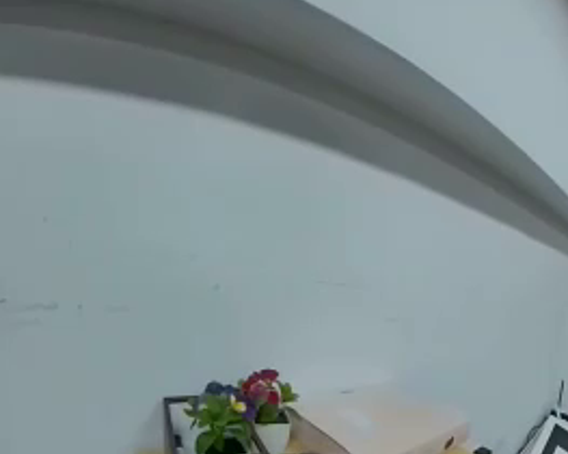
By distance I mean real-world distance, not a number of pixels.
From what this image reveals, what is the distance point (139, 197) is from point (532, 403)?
1935 mm

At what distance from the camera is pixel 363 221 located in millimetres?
714

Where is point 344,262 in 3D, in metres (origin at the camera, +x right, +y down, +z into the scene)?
(0.128, 0.074, 0.684)

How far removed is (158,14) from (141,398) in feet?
2.115

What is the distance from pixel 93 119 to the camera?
0.473m

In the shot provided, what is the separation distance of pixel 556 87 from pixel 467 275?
837 millimetres

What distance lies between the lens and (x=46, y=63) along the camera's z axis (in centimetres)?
43.8

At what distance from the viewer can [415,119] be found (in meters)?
0.788

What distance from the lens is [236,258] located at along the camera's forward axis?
57.3 cm

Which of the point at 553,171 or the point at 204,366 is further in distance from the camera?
the point at 553,171

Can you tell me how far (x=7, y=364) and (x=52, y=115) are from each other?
38.1 centimetres

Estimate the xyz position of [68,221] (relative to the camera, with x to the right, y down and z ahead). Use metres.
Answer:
(-0.323, -0.019, 0.449)

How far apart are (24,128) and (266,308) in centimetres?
49.9

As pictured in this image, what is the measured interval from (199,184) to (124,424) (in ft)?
1.402

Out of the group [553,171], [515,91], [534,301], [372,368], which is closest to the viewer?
[372,368]

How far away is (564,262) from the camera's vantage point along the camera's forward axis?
4.628 feet

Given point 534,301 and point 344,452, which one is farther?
point 534,301

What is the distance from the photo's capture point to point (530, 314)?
1182mm

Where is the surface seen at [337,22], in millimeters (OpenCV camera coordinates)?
(83, -334, 505)

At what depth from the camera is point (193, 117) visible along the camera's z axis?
21.53 inches

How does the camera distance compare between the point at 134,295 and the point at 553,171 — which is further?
the point at 553,171

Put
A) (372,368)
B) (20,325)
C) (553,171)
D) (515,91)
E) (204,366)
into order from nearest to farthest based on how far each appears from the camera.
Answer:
(20,325) → (204,366) → (372,368) → (515,91) → (553,171)

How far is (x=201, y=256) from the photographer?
544 mm
